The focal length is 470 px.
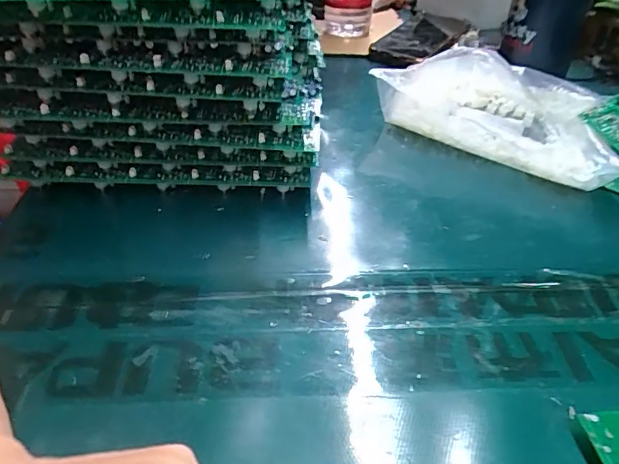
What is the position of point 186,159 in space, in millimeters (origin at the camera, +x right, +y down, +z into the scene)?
(-92, -54, 351)

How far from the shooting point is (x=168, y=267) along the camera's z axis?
308 mm

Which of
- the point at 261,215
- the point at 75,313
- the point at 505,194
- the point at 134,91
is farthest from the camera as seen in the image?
the point at 505,194

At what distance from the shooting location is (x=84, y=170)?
1.156ft

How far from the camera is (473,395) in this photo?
0.779ft

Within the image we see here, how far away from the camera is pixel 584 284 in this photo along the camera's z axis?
296 mm

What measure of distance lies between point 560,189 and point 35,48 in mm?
403

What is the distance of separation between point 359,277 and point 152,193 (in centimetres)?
17.3

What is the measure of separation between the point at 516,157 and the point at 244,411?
0.317 metres

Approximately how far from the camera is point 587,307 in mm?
285

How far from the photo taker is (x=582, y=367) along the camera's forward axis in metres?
0.252

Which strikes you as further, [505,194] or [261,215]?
[505,194]

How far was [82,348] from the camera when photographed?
0.841ft

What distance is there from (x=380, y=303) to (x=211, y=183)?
0.163 metres

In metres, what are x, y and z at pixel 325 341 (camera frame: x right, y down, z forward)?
(0.009, 0.061, 0.261)

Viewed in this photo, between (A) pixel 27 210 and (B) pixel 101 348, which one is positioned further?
(A) pixel 27 210

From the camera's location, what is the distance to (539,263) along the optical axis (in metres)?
0.315

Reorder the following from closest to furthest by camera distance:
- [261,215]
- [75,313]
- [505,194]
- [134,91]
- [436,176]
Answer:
1. [75,313]
2. [134,91]
3. [261,215]
4. [505,194]
5. [436,176]

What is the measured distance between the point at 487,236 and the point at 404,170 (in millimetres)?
141

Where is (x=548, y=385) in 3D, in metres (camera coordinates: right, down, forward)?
(0.126, 0.081, 0.243)

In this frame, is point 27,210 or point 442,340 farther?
point 27,210

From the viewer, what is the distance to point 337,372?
246 mm

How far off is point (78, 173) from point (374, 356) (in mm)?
256
